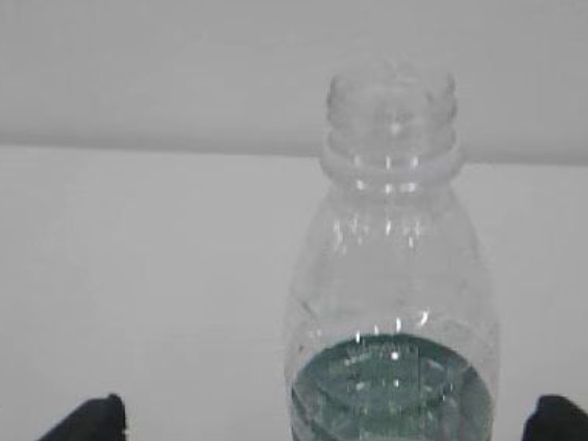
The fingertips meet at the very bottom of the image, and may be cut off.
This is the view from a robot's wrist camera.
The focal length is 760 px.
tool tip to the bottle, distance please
Looks like 8.3 centimetres.
